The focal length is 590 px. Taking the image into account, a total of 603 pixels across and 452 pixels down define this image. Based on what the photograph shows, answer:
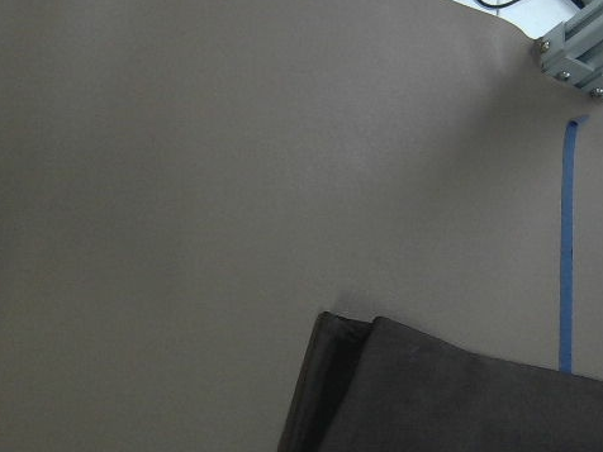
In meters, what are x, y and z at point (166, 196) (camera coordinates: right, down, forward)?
(-0.069, -0.015, 0.302)

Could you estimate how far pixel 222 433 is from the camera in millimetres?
276

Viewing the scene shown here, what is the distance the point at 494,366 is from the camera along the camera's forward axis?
1.132 ft

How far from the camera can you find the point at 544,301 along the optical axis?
0.374 meters

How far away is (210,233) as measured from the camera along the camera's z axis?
30.5 cm

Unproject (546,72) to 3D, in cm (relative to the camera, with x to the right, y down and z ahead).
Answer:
(18.0, -11.3, 43.4)

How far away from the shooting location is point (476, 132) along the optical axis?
397mm

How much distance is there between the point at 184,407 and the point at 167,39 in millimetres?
198

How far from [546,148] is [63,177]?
1.045 feet

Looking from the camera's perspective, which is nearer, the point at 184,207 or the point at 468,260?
the point at 184,207

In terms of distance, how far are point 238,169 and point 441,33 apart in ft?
0.629

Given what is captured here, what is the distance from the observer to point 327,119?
355mm

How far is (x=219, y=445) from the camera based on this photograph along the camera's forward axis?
0.900 feet

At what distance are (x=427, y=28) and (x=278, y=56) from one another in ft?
0.396

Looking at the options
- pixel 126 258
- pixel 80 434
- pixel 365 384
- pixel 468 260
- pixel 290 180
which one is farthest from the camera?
pixel 468 260

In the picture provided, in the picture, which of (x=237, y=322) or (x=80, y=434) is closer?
(x=80, y=434)

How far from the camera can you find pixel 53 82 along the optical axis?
297 mm

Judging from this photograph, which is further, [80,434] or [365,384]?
[365,384]

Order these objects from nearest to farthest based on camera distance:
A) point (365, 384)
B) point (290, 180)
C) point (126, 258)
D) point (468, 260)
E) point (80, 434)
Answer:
point (80, 434) < point (126, 258) < point (365, 384) < point (290, 180) < point (468, 260)

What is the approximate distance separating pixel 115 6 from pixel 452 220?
0.765 ft

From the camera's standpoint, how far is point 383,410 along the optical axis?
31.0 centimetres

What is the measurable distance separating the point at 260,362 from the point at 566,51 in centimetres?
30.6

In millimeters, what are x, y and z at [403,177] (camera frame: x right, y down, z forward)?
(63, -30, 363)
